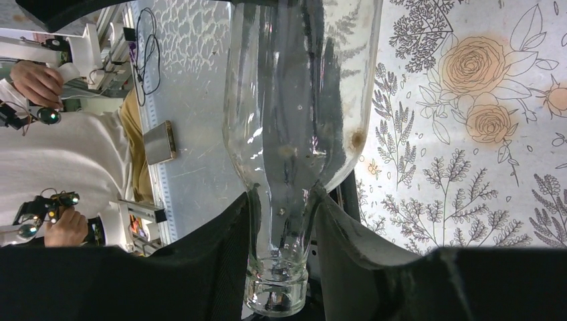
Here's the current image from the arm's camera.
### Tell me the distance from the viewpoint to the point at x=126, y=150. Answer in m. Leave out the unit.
1.001

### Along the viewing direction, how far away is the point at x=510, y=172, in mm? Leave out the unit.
192

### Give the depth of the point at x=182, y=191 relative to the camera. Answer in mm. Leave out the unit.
593

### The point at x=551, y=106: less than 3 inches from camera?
nope

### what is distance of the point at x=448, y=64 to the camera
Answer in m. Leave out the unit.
0.209

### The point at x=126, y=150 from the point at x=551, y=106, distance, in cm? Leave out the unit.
109.5

